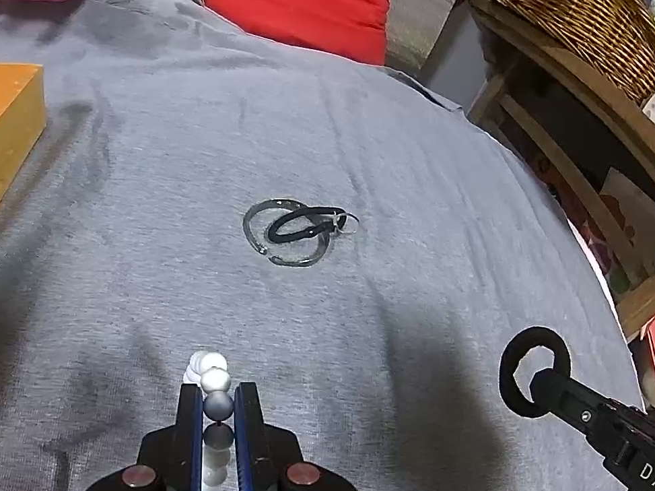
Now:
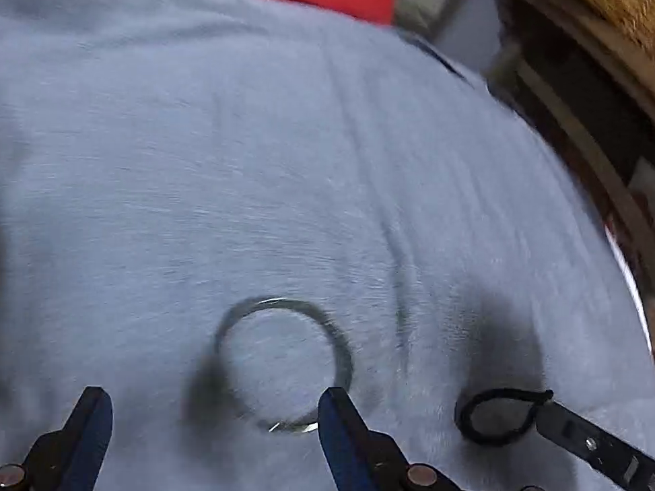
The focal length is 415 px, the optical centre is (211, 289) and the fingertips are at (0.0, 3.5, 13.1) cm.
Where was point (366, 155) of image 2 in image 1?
[342, 141]
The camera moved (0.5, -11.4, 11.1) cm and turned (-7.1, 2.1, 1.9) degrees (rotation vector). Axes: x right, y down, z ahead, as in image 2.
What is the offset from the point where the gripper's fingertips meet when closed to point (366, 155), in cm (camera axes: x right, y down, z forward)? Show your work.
Same point in image 1: (342, 141)
Lens distortion: too large to triangulate
Depth by eye ≈ 27.5 cm
Right of the camera ≈ 11.3 cm
Down from the camera ≈ -9.7 cm
From the fingertips = (right, down, depth) - fingertips = (11.3, -9.7, 27.5) - (0.0, 3.5, 13.1) = (11.3, -13.2, 14.4) cm
Would the fingertips close on that exact spot? no
